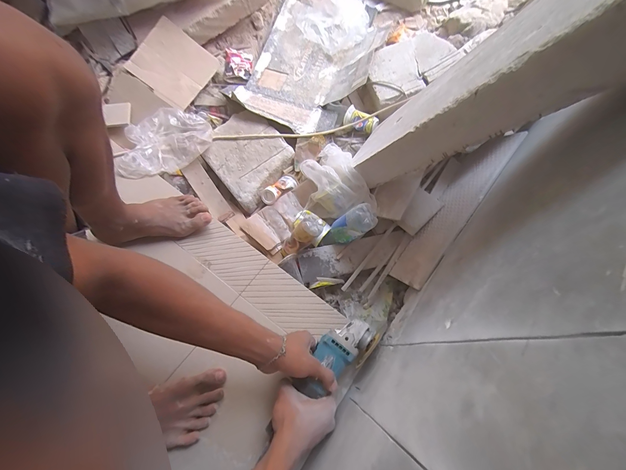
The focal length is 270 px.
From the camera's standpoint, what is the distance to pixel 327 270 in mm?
662

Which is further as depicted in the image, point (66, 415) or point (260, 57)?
point (260, 57)

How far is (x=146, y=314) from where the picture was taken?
335mm

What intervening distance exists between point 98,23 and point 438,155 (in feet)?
3.138

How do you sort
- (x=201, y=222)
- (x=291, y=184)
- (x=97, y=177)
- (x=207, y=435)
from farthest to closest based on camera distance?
1. (x=291, y=184)
2. (x=201, y=222)
3. (x=207, y=435)
4. (x=97, y=177)

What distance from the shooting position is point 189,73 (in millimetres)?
778

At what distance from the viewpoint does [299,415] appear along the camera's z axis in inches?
16.31

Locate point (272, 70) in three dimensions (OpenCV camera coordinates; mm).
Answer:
(-127, -514, 855)

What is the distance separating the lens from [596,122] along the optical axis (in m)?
0.325

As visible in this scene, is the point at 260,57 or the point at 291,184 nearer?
the point at 291,184

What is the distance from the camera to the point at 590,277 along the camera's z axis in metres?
0.186

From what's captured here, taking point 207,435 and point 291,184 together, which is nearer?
point 207,435

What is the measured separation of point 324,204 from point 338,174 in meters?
0.080

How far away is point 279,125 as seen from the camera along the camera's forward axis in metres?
0.740

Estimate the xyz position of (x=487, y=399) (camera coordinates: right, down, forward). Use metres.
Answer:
(0.128, 0.120, 0.200)

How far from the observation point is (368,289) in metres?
0.673

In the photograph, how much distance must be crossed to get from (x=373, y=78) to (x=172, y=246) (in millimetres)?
690

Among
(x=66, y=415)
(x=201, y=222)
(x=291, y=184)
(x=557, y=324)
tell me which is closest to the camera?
(x=557, y=324)

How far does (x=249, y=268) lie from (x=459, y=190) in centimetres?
50.4

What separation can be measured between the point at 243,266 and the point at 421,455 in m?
0.478

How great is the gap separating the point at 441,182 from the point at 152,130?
0.757 m

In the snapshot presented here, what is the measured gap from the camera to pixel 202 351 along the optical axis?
550mm

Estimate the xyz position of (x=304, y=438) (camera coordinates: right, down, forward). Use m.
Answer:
(-0.012, 0.296, 0.398)
